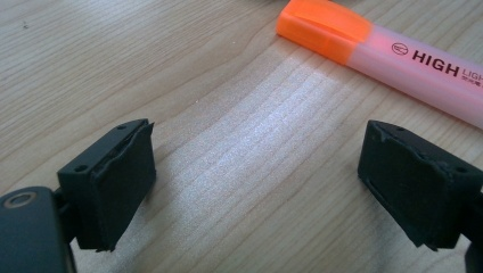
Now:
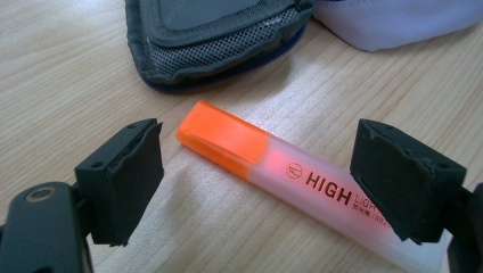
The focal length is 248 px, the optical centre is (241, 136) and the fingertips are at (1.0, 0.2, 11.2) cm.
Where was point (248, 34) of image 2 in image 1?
out of view
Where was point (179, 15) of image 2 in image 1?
out of view
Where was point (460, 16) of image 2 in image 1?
out of view
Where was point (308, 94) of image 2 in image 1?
[396, 1]
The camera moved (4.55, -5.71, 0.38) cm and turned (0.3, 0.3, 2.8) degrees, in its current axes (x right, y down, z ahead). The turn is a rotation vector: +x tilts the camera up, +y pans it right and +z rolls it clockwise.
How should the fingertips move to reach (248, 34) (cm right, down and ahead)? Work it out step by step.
Same point in image 1: out of view, so can't triangulate
Estimated depth: about 12.6 cm
Right of the camera = (x - centre x) * depth / focal length = (248 - 241) * 12.6 / 248 = 0.4 cm
Down from the camera = (y - centre y) * depth / focal length = (34 - 136) * 12.6 / 248 = -5.2 cm
Offset = (right, down, depth) - fingertips = (0.4, -5.2, 12.6) - (1.0, 0.2, 11.2) = (-0.6, -5.4, 1.4) cm
If I closed now, would that point be between the fingertips? no
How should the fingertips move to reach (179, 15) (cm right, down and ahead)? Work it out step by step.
Same point in image 1: out of view, so can't triangulate
Estimated depth: about 13.9 cm
Right of the camera = (x - centre x) * depth / focal length = (179 - 241) * 13.9 / 248 = -3.5 cm
Down from the camera = (y - centre y) * depth / focal length = (15 - 136) * 13.9 / 248 = -6.8 cm
Offset = (right, down, depth) - fingertips = (-3.5, -6.8, 13.9) - (1.0, 0.2, 11.2) = (-4.5, -7.0, 2.7) cm
If I closed now, would that point be between the fingertips? no
